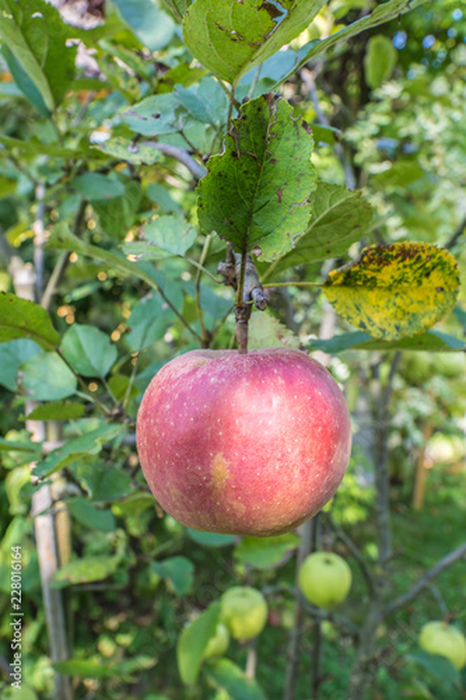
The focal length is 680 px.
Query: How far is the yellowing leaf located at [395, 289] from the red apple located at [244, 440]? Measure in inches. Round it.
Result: approximately 3in
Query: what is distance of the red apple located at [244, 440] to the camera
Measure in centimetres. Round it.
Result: approximately 26cm
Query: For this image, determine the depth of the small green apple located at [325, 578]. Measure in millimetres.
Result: approximately 633mm
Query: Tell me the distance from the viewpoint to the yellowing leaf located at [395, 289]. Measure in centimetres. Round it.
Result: approximately 27cm
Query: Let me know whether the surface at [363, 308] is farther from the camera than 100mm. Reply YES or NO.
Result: YES
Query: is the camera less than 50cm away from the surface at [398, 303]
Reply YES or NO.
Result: YES
